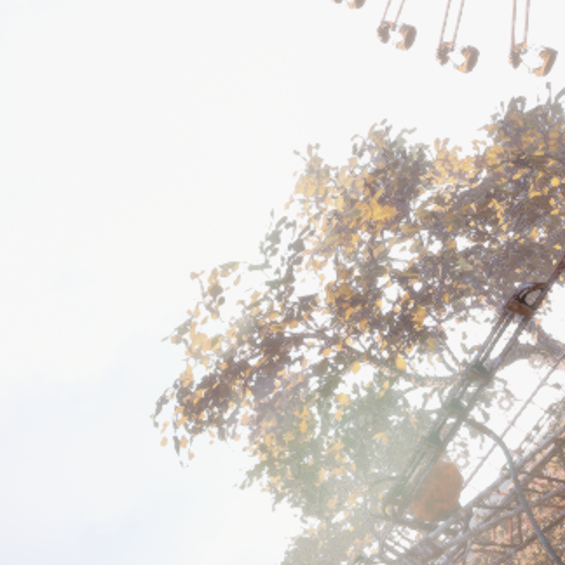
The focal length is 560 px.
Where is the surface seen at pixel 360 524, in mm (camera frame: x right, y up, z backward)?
(7974, -25060, -54998)

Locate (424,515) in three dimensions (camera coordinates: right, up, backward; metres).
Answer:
(1.22, -2.02, -4.64)

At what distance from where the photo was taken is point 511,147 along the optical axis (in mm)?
67354

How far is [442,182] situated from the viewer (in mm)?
74131

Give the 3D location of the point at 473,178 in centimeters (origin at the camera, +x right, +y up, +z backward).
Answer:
(2370, 1221, -7517)

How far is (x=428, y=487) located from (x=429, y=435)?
105cm

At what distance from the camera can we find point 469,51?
44814 mm

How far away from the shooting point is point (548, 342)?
139 feet

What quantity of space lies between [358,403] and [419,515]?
2490 inches

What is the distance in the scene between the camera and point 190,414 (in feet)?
108

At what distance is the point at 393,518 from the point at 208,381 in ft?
106

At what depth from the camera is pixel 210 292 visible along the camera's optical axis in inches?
1380

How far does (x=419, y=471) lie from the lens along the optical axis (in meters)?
4.74

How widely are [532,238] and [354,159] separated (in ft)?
77.9

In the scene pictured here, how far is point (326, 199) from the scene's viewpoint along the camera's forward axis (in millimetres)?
53897

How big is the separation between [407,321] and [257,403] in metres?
10.5

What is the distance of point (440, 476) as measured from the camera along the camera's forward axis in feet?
15.0

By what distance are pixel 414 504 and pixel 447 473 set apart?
411 millimetres
